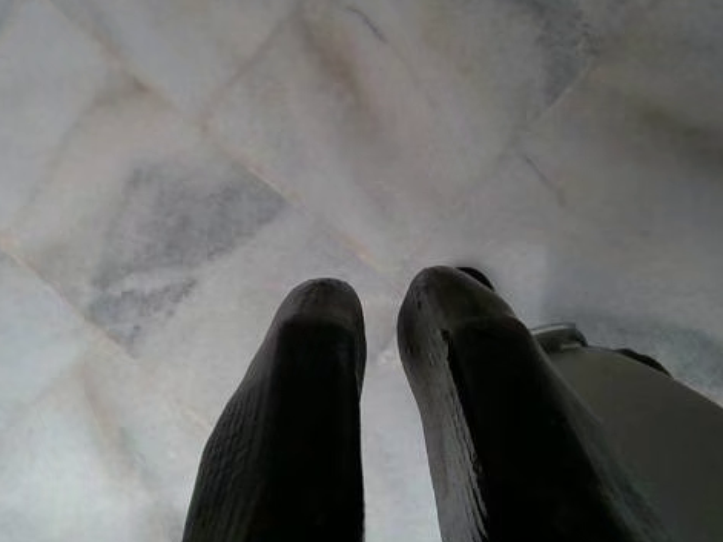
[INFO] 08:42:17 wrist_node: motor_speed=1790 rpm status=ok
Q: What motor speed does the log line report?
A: 1790 rpm
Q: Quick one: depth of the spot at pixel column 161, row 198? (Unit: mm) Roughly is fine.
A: 707 mm
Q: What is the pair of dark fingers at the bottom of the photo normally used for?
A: Gripping and holding objects.
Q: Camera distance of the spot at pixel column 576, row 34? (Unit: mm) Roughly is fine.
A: 660 mm
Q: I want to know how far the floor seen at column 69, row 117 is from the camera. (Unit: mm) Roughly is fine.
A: 721 mm
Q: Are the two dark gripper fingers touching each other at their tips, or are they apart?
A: The two dark fingers are apart, with a gap between their tips.
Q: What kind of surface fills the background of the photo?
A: The background is a pale, marble-like tiled surface with grey and brownish veining.
